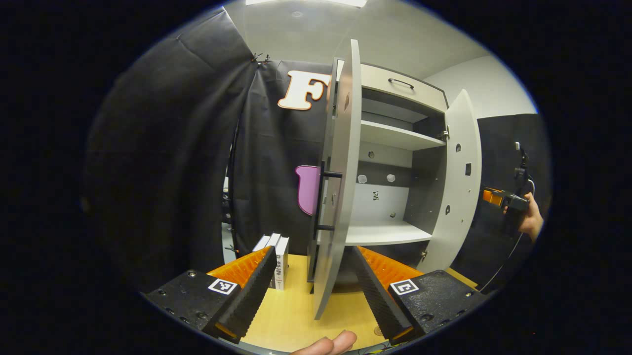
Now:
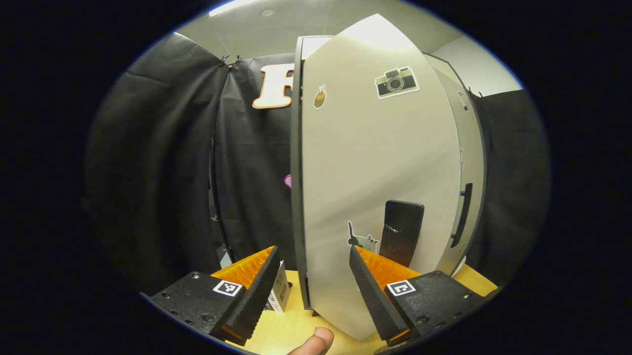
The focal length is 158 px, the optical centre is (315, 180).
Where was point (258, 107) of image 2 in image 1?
[282, 106]
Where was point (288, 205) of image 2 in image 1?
[295, 192]
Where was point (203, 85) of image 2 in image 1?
[237, 77]
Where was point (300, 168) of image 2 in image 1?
[329, 157]
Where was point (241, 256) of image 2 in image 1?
[244, 238]
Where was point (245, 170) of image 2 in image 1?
[261, 158]
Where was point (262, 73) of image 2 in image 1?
[289, 76]
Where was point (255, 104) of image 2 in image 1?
[279, 103]
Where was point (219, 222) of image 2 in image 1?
[230, 201]
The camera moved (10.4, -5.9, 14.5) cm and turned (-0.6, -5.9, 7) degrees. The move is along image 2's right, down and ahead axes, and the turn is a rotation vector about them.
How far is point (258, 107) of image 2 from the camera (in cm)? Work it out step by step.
Match in image 1: (282, 106)
Lens distortion: too large to triangulate
Depth by eye ≈ 59.6 cm
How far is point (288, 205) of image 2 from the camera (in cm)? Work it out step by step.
Match in image 1: (295, 192)
Lens distortion: small
Without the rotation = (295, 192) rotated by (0.6, 5.9, -7) degrees = (313, 192)
Disparity in x = 313 − 288 = 25 px
Pixels from centre = 313 − 315 = -2 px
Depth = (focal length × move right − pixels from centre × move ahead) ÷ disparity = (158 × 10.4 − (-2) × 14.5) ÷ 25 = (1643.2 − (-29)) ÷ 25 = 1672.2 ÷ 25 = 66.9 cm
